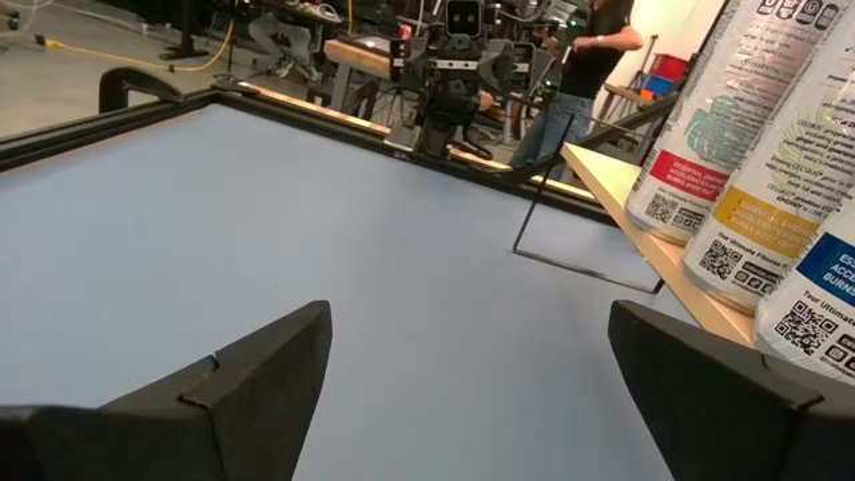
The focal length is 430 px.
Robot, how far are your fingertips from the large can @ x=767, y=34 (cm)?
About 23.6 cm straight-line.

